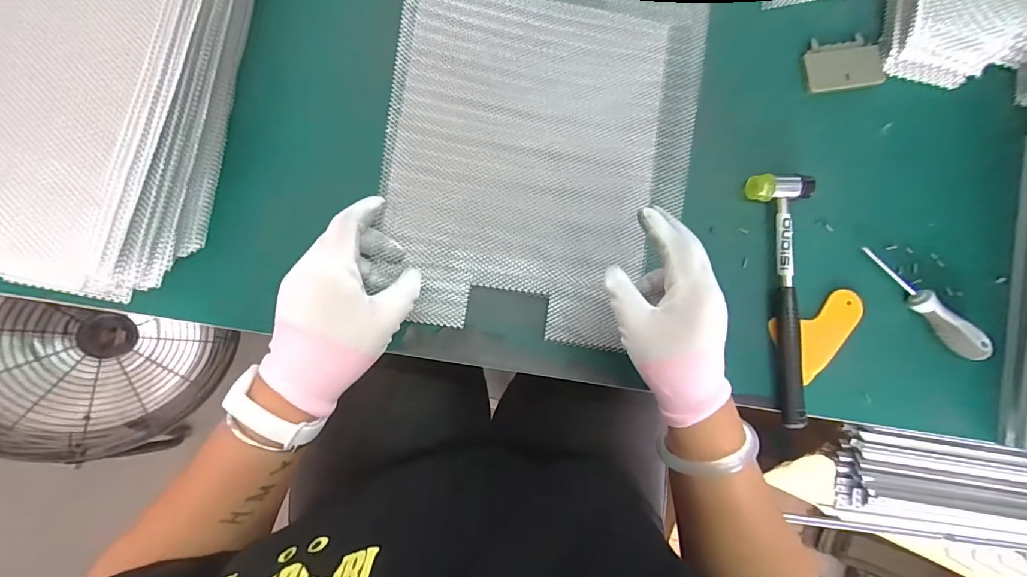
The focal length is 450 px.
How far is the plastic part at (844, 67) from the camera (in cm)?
47.0
